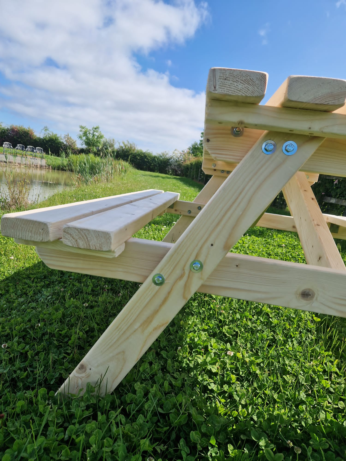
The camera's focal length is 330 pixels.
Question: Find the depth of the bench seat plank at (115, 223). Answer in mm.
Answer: 1136 mm

